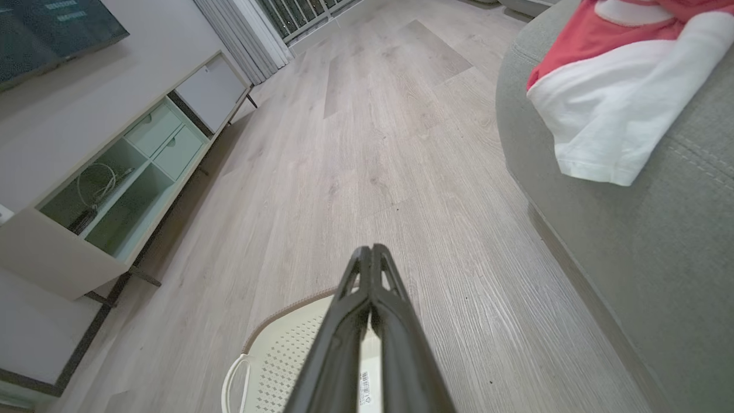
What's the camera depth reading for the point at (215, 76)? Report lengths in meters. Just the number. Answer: 2.18
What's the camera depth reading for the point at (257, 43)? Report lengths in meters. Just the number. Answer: 3.40
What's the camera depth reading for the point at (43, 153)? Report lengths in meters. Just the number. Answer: 1.26
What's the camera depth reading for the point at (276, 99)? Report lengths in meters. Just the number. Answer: 2.55
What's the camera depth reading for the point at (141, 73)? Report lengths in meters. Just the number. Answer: 1.99
